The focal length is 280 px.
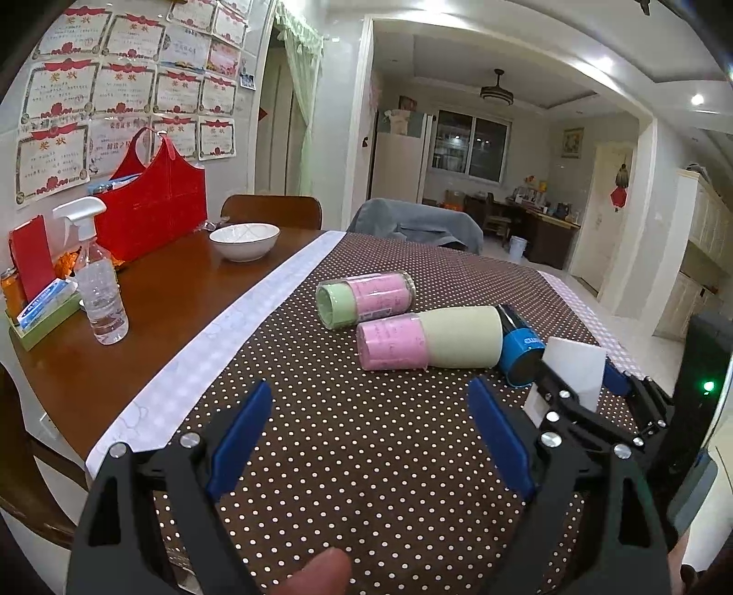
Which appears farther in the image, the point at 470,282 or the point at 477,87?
the point at 477,87

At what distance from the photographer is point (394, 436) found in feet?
0.793

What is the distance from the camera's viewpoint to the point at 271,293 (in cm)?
45.5

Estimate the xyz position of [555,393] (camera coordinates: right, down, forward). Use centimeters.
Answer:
(11.7, 5.5, 14.3)

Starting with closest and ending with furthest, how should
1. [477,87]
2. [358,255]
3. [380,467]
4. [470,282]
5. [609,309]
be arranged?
1. [380,467]
2. [470,282]
3. [358,255]
4. [609,309]
5. [477,87]

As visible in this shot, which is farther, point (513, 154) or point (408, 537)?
point (513, 154)

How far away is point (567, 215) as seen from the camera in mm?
3200

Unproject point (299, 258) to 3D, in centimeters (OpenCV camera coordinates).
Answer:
(-15.3, -10.6, 60.5)

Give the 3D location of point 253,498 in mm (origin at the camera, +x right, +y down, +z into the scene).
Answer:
(-89, 148, 167)

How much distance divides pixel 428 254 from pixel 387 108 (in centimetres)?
376.0

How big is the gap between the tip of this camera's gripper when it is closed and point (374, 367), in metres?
0.175

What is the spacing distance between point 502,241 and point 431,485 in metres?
4.550

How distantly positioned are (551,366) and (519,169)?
5.381 metres

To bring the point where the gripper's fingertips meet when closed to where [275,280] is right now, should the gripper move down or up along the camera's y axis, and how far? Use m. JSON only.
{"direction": "up", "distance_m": 0.082}

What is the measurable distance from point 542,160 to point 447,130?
1850mm

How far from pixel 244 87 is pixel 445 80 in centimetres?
399.2

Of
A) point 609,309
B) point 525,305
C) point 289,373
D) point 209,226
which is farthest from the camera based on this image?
point 609,309

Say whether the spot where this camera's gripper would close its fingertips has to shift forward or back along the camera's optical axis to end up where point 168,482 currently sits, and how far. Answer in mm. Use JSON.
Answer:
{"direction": "back", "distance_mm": 81}

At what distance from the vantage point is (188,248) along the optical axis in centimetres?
62.7

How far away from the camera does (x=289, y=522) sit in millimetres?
154

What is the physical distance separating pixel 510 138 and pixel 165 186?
207.73 inches

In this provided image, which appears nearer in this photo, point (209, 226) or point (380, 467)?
point (380, 467)

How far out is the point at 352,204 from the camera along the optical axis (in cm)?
248.6

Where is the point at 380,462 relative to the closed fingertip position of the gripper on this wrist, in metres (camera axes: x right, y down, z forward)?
(0.010, 0.098, 0.084)

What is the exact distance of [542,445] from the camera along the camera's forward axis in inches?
2.61

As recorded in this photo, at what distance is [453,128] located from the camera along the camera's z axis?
4.108 m

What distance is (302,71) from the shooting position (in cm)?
147.1
